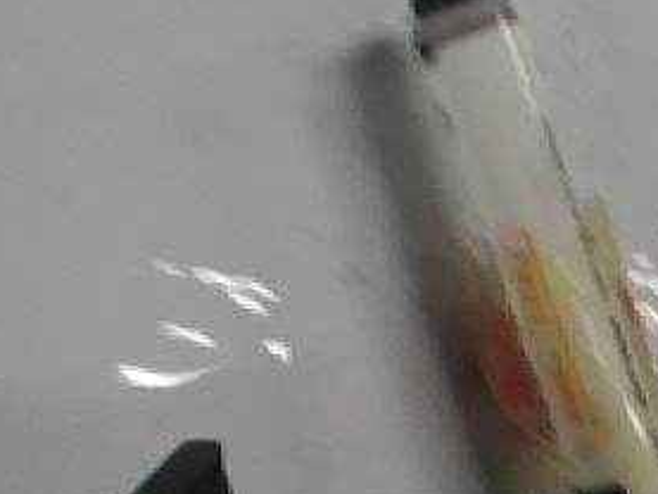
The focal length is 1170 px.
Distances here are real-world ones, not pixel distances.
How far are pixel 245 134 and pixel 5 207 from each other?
0.107 ft

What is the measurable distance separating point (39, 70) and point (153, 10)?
1.7cm

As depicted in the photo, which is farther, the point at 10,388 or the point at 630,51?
the point at 630,51

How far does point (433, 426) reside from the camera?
0.17 metres

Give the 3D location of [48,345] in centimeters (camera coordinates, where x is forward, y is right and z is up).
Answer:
(15.6, -3.5, -1.2)

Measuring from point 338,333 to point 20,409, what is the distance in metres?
0.04

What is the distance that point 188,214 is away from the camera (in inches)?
6.41

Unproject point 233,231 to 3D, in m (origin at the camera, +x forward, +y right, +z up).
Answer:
(0.165, -0.013, 0.002)

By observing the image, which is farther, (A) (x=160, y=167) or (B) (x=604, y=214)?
(B) (x=604, y=214)

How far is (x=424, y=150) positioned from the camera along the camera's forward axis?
177 mm

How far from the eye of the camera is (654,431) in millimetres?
163

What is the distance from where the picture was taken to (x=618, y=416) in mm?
159

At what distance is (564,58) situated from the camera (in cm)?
18.8

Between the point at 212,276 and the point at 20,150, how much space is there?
29 mm

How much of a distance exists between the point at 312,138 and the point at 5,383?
5.2 cm

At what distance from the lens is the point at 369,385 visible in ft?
0.56

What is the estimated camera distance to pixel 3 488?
154 mm

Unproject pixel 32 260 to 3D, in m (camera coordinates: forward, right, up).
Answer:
(0.156, -0.037, -0.001)

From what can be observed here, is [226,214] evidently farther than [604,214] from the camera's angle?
No

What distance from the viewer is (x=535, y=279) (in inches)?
6.24
